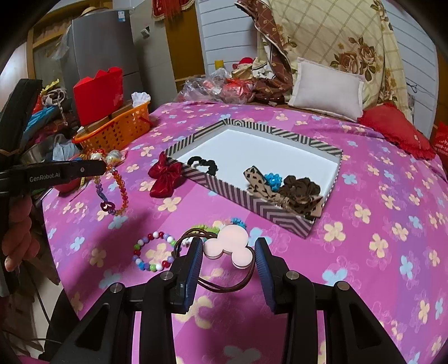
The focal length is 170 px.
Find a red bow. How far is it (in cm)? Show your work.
Position in the image: (164, 175)
Edge pixels: (152, 197), (176, 160)
Size in pixels = sqrt((176 - 152)^2 + (197 - 160)^2) = 44 px
Actual size: about 8.2 cm
Depth = focal length * actual size / size in pixels = 170 * 8.2 / 44 = 31.7 cm
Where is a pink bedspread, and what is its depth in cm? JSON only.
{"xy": [364, 252], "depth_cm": 17.6}
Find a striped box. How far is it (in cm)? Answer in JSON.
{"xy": [283, 221], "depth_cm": 21.7}
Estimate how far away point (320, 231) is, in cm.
21.4
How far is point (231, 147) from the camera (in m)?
0.399
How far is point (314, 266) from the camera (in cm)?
18.1
